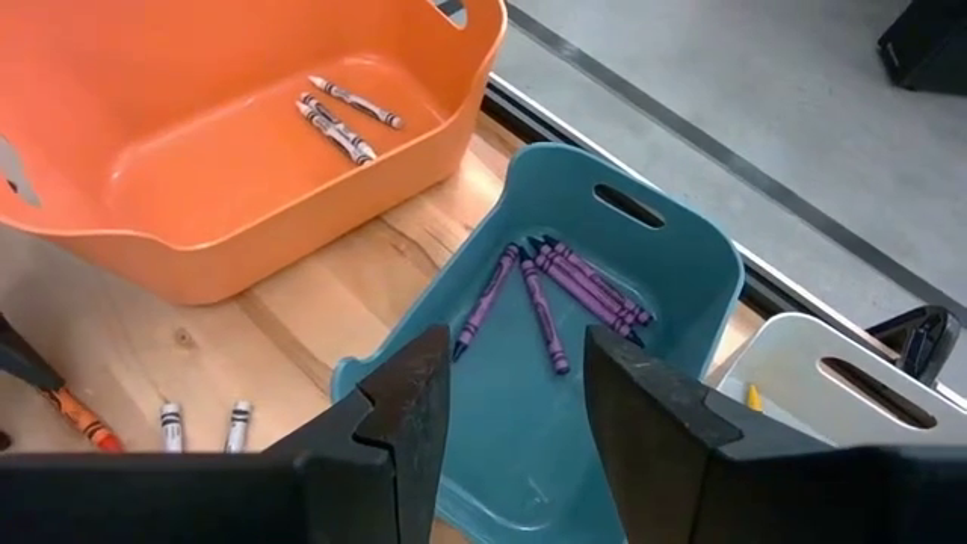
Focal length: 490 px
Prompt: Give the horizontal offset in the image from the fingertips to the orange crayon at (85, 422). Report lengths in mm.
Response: 231 millimetres to the left

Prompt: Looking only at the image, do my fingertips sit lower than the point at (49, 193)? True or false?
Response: true

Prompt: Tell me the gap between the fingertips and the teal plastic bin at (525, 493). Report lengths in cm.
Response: 19.0 centimetres

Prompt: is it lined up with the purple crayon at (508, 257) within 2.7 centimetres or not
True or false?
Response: false

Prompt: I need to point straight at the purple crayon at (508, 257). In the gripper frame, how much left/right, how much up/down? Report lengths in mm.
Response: 7 millimetres to the right, 53 millimetres down

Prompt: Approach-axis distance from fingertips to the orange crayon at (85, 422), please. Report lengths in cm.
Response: 12.6 centimetres

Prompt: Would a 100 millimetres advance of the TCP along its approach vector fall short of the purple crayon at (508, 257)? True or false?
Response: true

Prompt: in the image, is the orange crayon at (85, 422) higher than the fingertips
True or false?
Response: false

